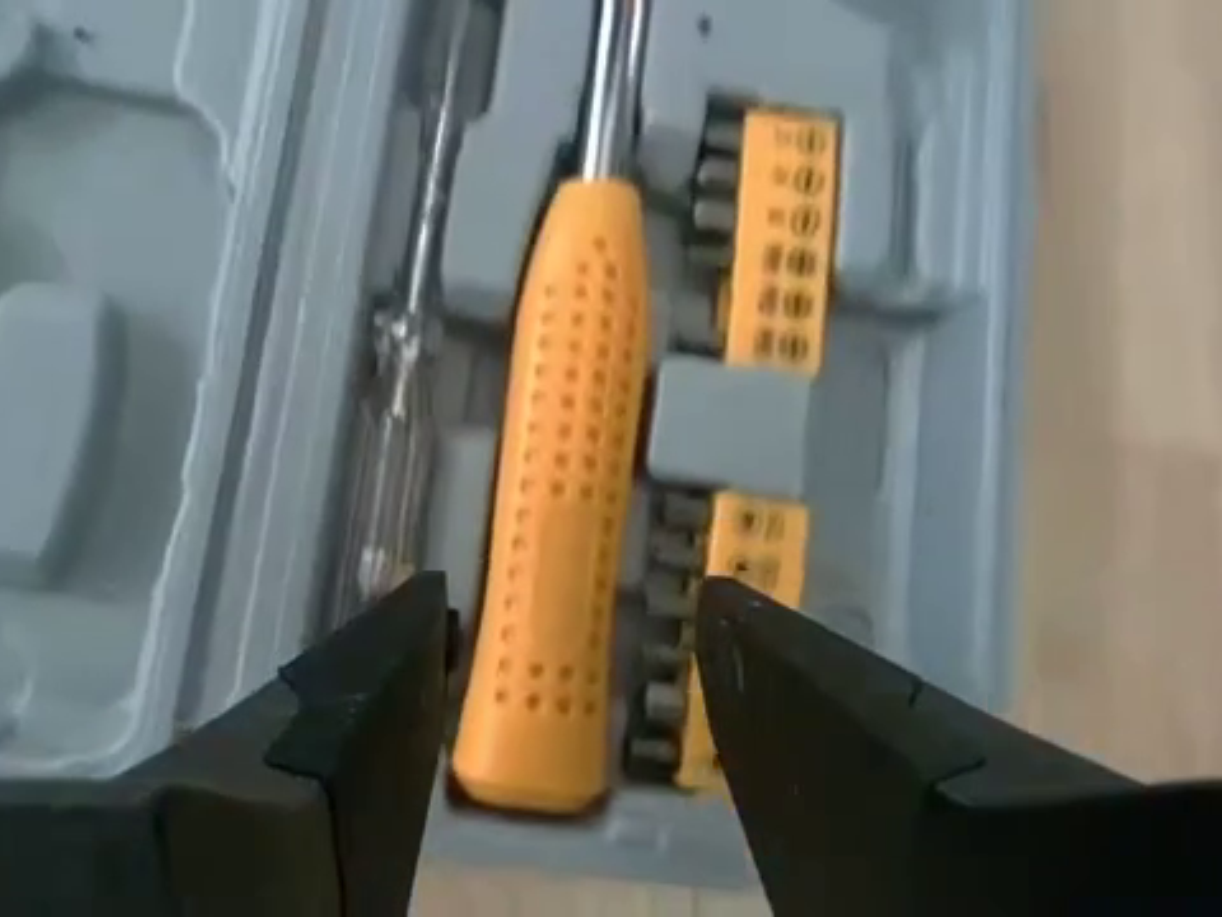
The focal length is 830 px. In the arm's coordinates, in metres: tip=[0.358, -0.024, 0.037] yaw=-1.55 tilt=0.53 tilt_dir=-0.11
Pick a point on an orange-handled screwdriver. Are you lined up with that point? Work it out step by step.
Orange-handled screwdriver: at (551, 485)
Going straight down, the gripper lands at: (558, 611)
Gap right in the image ≈ -0.001 m
Gap up in the image ≈ 0.021 m
Image right, in the arm's axes = (cos(yaw), sin(yaw)) = (cos(-1.55), sin(-1.55)) = (0.021, -1.000)
Image up, in the arm's axes = (-sin(yaw), cos(yaw)) = (1.000, 0.021)
Move = gap right · image right + gap up · image up = -0.001 · (0.021, -1.000) + 0.021 · (1.000, 0.021) = (0.021, 0.001) m
Goal = tip + move = (0.358, -0.024) + (0.021, 0.001) = (0.379, -0.023) m
Distance to move = √(0.021² + 0.001²) = 0.021 m
Lined up (within 0.02 m)? 0.021 ≥ 0.02, so no
